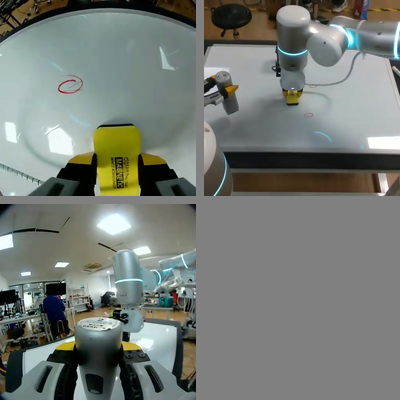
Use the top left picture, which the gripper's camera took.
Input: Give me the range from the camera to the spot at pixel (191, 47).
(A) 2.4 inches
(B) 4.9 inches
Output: (B) 4.9 inches
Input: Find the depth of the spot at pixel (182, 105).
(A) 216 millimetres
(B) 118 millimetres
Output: (B) 118 millimetres
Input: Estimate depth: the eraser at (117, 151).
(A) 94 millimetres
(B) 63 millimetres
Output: (A) 94 millimetres
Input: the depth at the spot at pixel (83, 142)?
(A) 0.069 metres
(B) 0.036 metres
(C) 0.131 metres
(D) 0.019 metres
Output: (C) 0.131 metres
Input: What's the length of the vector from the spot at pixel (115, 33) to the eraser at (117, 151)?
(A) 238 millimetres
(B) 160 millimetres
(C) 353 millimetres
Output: (B) 160 millimetres
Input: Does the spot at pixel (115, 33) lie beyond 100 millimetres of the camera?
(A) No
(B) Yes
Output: (B) Yes
